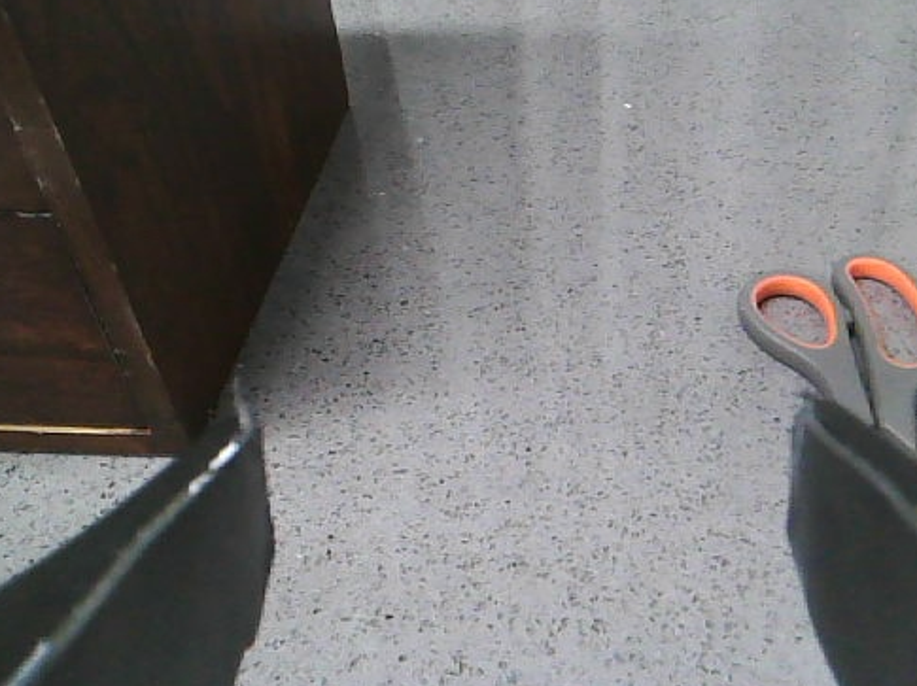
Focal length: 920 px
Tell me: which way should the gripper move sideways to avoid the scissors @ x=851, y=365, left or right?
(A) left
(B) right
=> (A)
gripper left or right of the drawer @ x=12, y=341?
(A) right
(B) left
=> (A)
